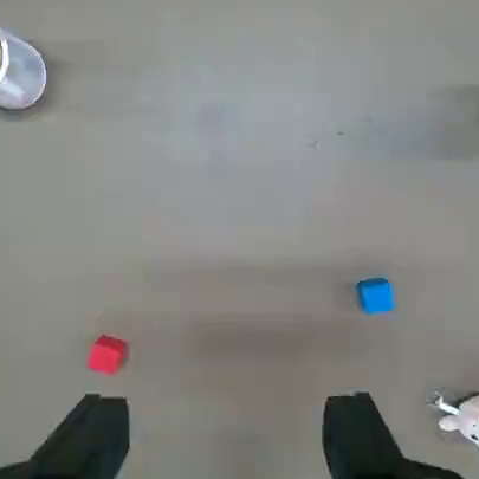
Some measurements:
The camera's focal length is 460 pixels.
Query: How much is the width of the blue magnetic block near <375, 290>? [cm] Tell me briefly.
Result: roughly 4.1 centimetres
Query: 2.9 centimetres wide hole, the red block near <109, 351> pass or not
Reply YES or NO.
Result: NO
Query: How far would I have to move to get from the blue magnetic block near <375, 290> to the red block near <109, 351> in a straight line? [cm] Tell me briefly.
Result: Best guess: 34.2 centimetres.
